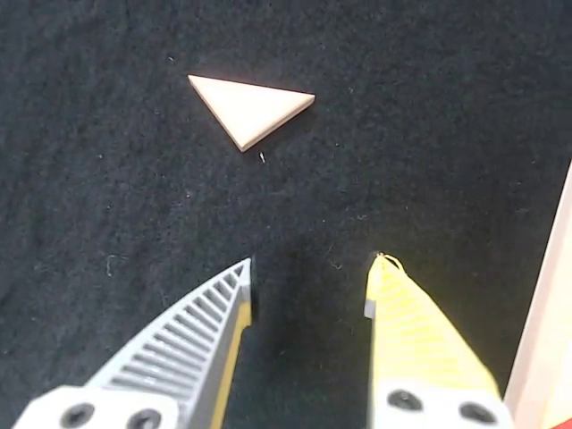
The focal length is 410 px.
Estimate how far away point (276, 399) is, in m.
0.15
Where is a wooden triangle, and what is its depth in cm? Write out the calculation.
Pixel: (250, 107)
Opposite edges: (241, 151), (251, 85)
Span in the image = sqrt((251 - 241)^2 + (151 - 85)^2) = 67 px
Real span ≈ 2.7 cm
Depth = focal length * real span / span in the image = 410 * 2.7 / 67 = 16.5 cm
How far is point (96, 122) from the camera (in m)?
0.16
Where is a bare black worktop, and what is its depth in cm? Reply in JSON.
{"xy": [106, 224], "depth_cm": 15.6}
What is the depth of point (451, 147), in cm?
16.4
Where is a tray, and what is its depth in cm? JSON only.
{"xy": [546, 331], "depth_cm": 14.7}
